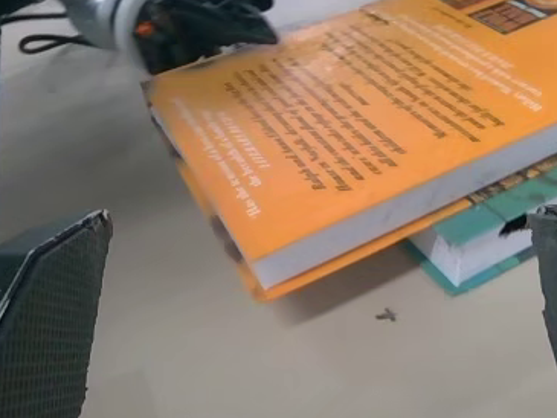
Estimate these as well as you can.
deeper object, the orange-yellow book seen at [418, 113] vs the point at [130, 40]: The point at [130, 40]
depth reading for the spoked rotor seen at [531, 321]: Spoked rotor not visible
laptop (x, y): Not in view
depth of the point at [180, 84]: 337 mm
